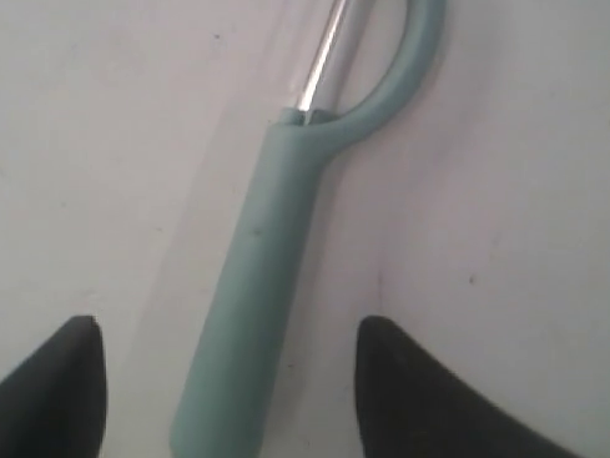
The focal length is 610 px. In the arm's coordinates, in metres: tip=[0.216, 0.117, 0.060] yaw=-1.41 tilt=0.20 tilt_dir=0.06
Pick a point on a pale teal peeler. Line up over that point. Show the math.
Pale teal peeler: pixel (266, 268)
Spot straight below the gripper: (217, 301)
Gap right in the picture ≈ 0.012 m
Gap up in the picture ≈ 0.010 m
Picture right, in the arm's axes = (cos(yaw), sin(yaw)) = (cos(-1.41), sin(-1.41)) = (0.160, -0.987)
Picture up, in the arm's axes = (-sin(yaw), cos(yaw)) = (0.987, 0.160)
Move = gap right × picture right + gap up × picture up = 0.012 × (0.160, -0.987) + 0.010 × (0.987, 0.160) = (0.012, -0.010) m
Goal = tip + move = (0.216, 0.117) + (0.012, -0.010) = (0.228, 0.107) m
Length of the move = √(0.012² + (-0.010)²) = 0.016 m
Lined up to begin with (within 0.02 m)? 0.016 < 0.02, so yes
